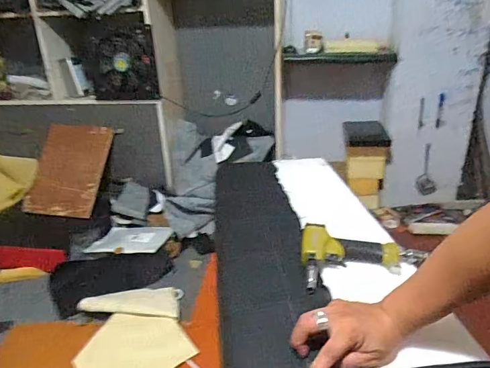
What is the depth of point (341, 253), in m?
0.650
